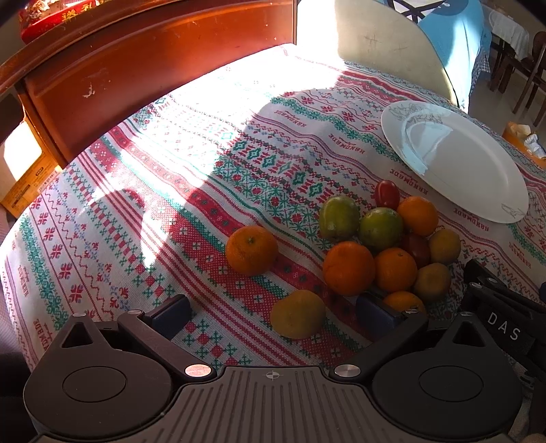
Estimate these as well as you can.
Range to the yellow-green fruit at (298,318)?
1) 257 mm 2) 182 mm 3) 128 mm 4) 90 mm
3
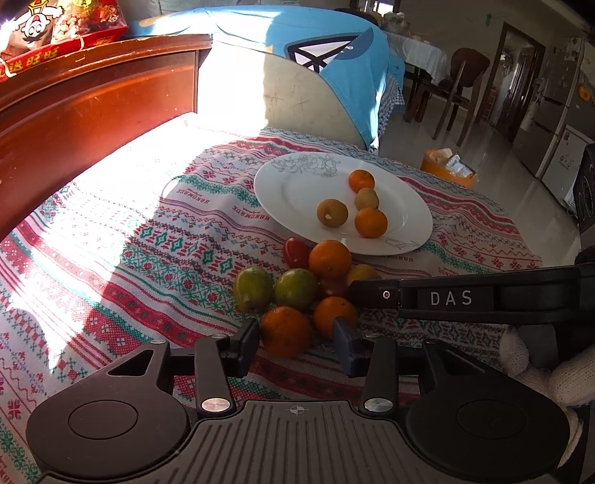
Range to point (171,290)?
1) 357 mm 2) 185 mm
2
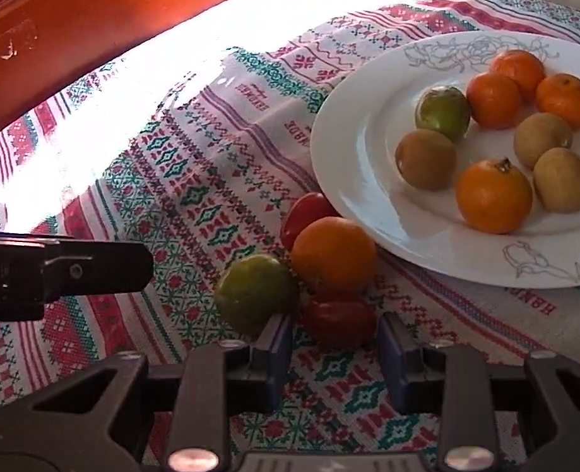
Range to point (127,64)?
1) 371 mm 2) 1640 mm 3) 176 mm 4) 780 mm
1
